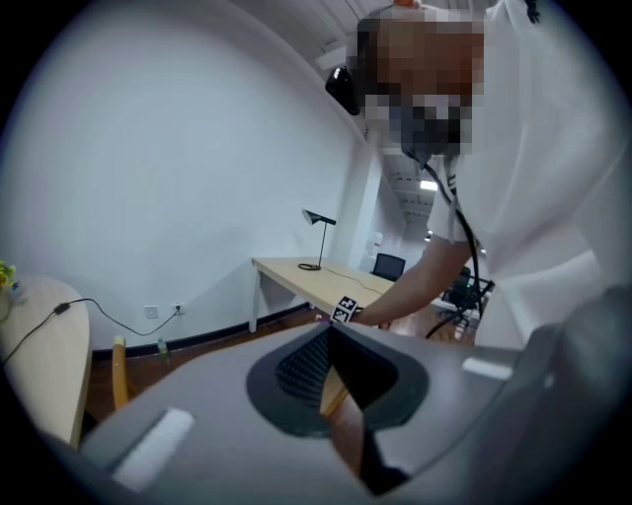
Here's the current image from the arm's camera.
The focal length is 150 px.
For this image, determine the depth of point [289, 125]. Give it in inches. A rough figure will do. 41
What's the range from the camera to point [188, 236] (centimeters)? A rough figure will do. 74
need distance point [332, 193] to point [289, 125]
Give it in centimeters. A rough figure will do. 89
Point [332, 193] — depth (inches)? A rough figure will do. 68
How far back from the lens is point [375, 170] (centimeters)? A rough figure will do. 206
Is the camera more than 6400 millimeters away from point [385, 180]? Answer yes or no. no
